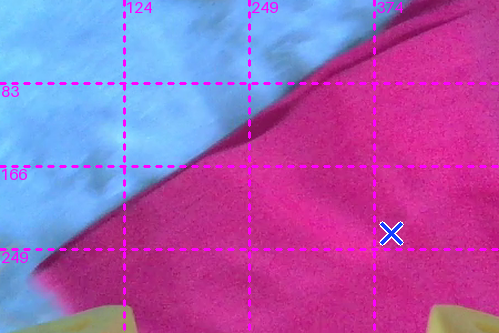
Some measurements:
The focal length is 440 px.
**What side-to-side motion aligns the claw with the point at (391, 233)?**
For the point at (391, 233): 2.3 inches right.

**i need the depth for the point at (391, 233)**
The point at (391, 233) sits about 8.9 inches away.

